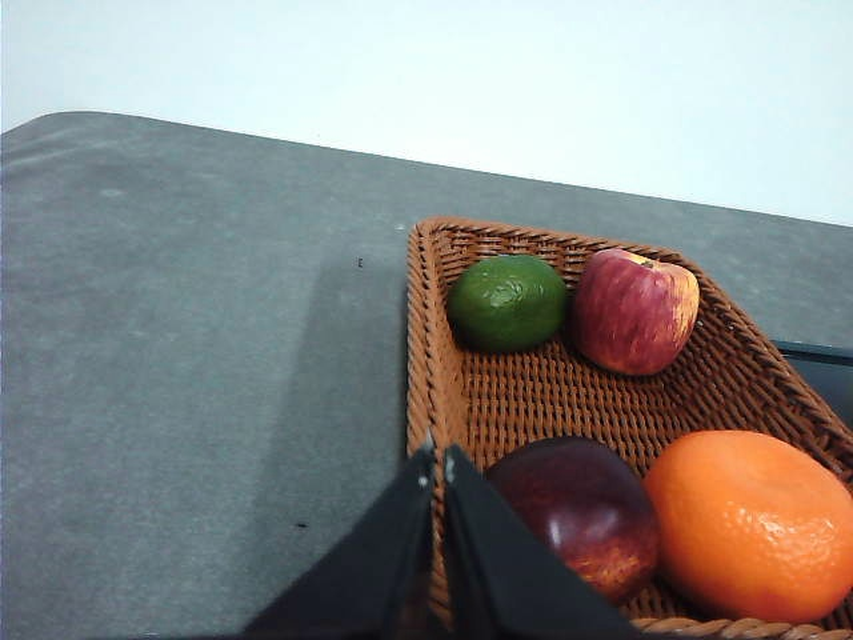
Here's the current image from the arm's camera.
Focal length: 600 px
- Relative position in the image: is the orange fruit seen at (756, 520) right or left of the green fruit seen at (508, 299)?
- right
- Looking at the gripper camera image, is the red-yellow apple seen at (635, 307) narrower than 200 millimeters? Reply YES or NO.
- YES
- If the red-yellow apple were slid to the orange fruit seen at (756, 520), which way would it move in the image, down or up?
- down
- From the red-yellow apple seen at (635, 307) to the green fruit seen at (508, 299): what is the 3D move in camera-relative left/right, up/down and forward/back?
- left: 70 millimeters; up: 5 millimeters; forward: 3 millimeters
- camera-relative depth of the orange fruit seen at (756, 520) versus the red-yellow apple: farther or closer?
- closer
